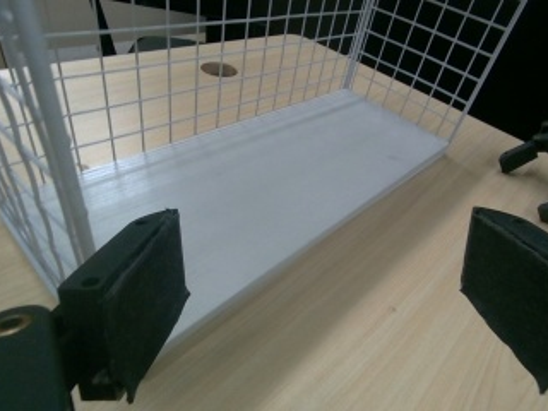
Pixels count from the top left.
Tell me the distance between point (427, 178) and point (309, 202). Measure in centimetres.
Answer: About 15.8 cm
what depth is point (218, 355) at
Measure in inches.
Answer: About 8.0 in
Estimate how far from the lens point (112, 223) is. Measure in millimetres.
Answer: About 249 mm
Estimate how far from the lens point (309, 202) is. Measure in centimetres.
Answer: About 29.5 cm
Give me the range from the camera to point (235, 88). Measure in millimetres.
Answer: About 462 mm
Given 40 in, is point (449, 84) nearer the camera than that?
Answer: Yes
